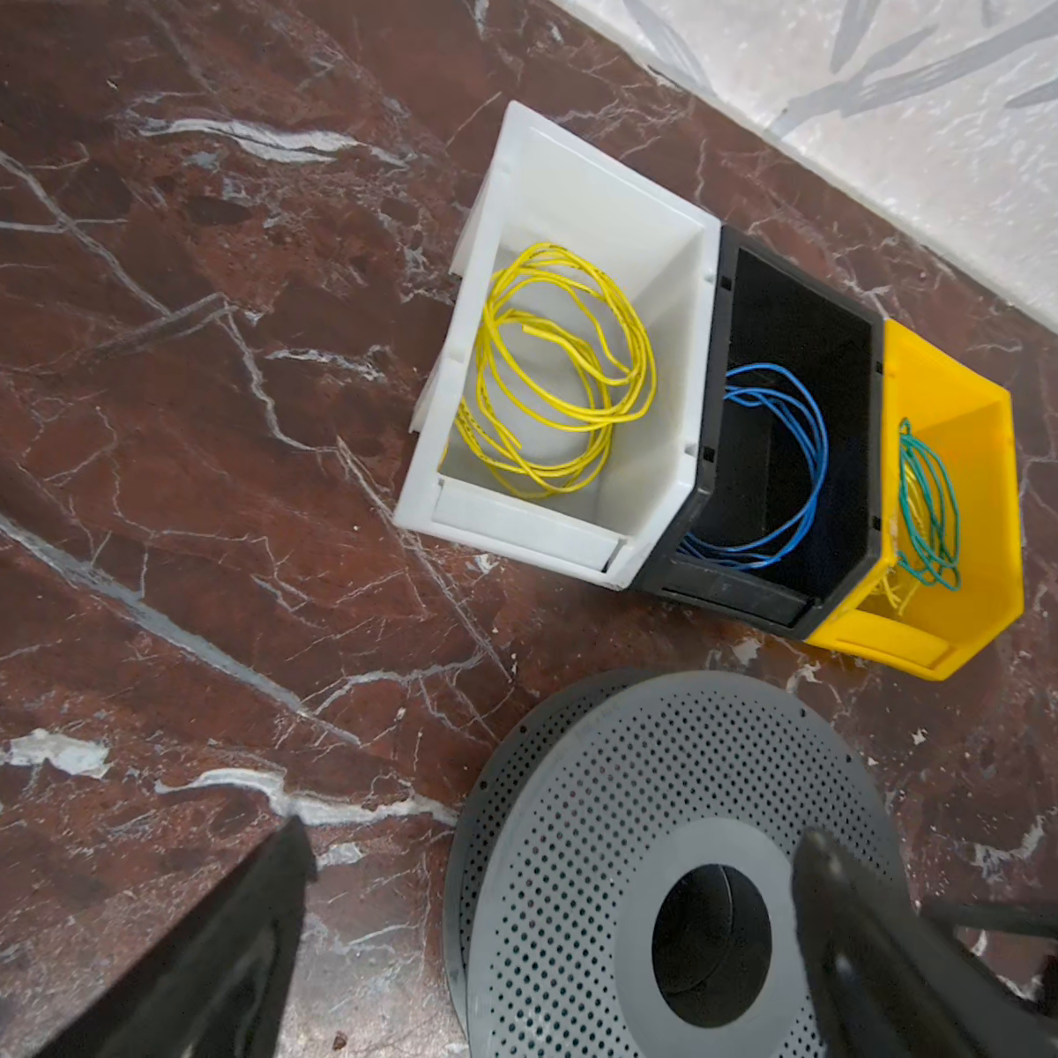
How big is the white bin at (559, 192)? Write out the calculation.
Physical size ≈ 18.5 cm
Edge pixels: (525, 560), (625, 166)
Size in pixels = √((625 − 525)² + (560 − 166)²) = 406 px
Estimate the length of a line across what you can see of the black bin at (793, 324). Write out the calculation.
Physical size ≈ 18.2 cm
Edge pixels: (743, 619), (828, 287)
Size in pixels = √((828 − 743)² + (619 − 287)²) = 343 px
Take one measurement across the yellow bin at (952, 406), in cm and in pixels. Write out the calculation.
Physical size ≈ 18.5 cm
Edge pixels: (903, 670), (976, 374)
Size in pixels = √((976 − 903)² + (670 − 374)²) = 305 px
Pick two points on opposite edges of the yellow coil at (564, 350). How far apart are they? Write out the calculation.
Physical size ≈ 11.4 cm
Edge pixels: (480, 459), (616, 285)
Size in pixels = √((616 − 480)² + (459 − 285)²) = 221 px
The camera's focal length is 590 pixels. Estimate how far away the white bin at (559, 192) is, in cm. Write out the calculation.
Depth = focal length × physical size / size in pixels = 590 × 18.5 / 406 = 26.9 cm
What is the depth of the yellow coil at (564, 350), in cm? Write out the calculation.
Depth = focal length × physical size / size in pixels = 590 × 11.4 / 221 = 30.4 cm
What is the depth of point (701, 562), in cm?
30.7
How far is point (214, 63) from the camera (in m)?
0.30
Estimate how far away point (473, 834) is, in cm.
25.0
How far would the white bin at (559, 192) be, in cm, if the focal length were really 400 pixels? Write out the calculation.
Depth = focal length × physical size / size in pixels = 400 × 18.5 / 406 = 18.2 cm
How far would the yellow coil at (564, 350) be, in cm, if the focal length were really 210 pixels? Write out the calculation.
Depth = focal length × physical size / size in pixels = 210 × 11.4 / 221 = 10.8 cm
